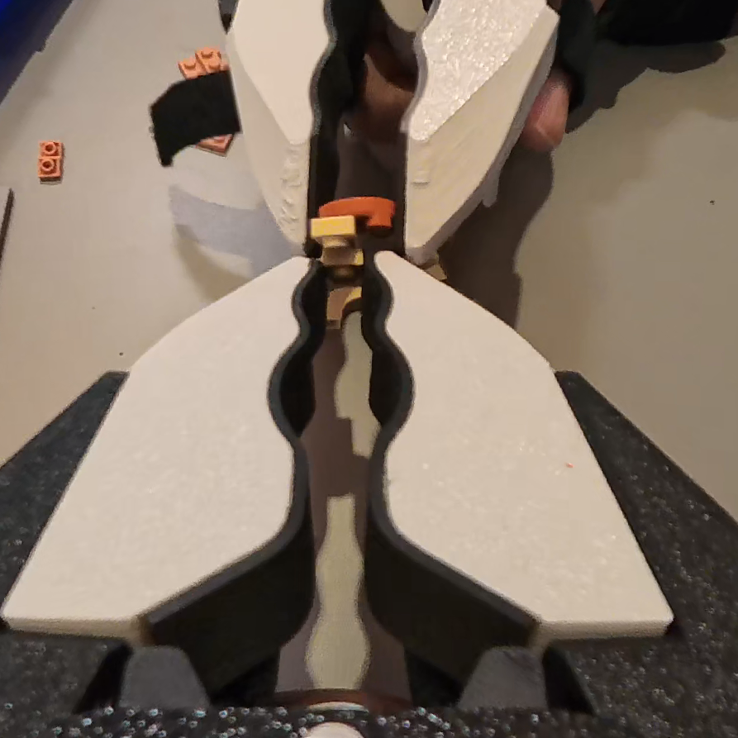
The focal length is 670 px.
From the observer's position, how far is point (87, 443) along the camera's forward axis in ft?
0.267

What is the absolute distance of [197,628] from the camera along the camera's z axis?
67 mm

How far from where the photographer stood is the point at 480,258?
0.251 metres

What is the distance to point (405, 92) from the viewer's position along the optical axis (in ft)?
0.632

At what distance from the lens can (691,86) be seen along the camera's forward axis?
30.5cm

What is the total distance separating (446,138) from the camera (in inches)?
4.74

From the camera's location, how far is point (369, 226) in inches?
4.74

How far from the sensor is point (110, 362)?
0.216m

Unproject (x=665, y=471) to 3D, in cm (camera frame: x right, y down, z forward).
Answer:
(3.5, 1.1, 8.2)

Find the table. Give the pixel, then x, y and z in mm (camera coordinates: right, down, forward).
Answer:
[623, 294], at (95, -31, 253)
